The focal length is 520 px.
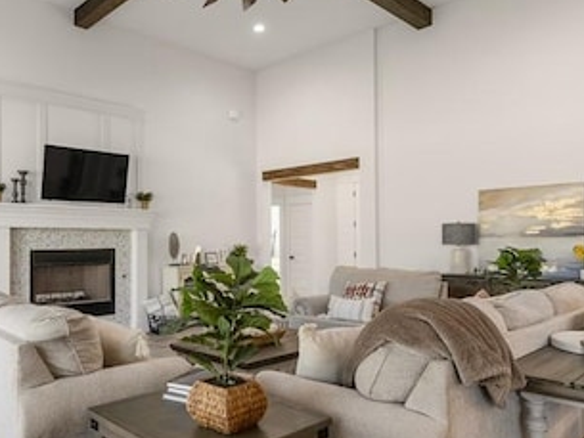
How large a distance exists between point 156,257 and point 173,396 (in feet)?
16.9

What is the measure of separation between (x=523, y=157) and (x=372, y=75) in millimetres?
2213

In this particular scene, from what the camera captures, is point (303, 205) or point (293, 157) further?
point (303, 205)

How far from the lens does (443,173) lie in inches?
255

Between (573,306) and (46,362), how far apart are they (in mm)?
2914

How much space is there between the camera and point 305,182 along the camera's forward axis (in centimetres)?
922

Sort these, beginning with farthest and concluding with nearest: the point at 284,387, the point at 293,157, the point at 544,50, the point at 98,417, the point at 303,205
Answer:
1. the point at 303,205
2. the point at 293,157
3. the point at 544,50
4. the point at 284,387
5. the point at 98,417

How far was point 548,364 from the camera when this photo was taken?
2.30 meters

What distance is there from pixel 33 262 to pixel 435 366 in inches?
198

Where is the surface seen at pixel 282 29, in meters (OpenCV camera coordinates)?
(-0.19, -2.52, 7.03)

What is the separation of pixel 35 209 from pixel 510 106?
5.32 meters

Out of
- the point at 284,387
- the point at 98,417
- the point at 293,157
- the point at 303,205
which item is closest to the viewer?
the point at 98,417

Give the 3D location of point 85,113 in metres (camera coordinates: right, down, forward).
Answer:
(-2.60, -1.30, 6.15)

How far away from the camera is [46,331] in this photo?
79.3 inches

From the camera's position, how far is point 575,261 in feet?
17.8

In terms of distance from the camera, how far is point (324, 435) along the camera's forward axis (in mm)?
1781

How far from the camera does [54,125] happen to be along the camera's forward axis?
5.82 meters

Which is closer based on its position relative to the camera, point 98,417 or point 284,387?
point 98,417

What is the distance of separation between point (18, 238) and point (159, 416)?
447 cm

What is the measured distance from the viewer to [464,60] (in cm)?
641

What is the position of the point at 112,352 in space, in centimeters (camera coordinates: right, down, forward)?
(-89, 66, 241)

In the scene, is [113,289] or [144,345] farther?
[113,289]

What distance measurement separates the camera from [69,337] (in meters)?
2.11
